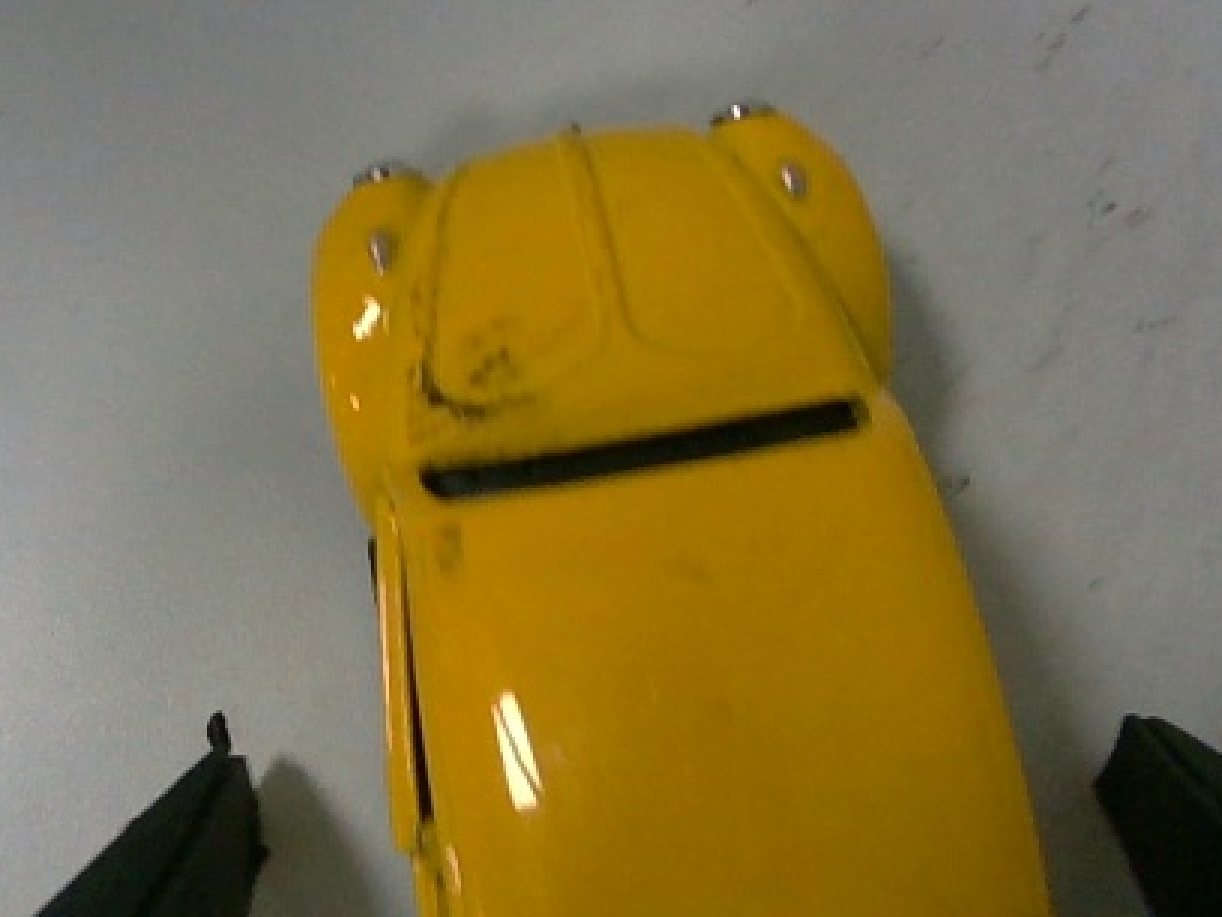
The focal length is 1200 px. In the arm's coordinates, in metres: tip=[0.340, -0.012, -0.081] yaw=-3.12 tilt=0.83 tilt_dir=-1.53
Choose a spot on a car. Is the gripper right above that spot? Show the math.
Car: pixel (684, 729)
Spot straight below the gripper: (627, 770)
Gap right in the image ≈ 0.002 m
Gap up in the image ≈ 0.001 m
Image right, in the arm's axes = (cos(yaw), sin(yaw)) = (cos(-3.12), sin(-3.12)) = (-1.000, -0.022)
Image up, in the arm's axes = (-sin(yaw), cos(yaw)) = (0.022, -1.000)
Move = gap right * image right + gap up * image up = 0.002 * (-1.000, -0.022) + 0.001 * (0.022, -1.000) = (-0.002, -0.001) m
Target = tip + move = (0.340, -0.012) + (-0.002, -0.001) = (0.338, -0.013) m
Length of the move = sqrt((-0.002)^2 + (-0.001)^2) = 0.002 m
Lined up (within 0.02 m)? 0.002 < 0.02, so yes
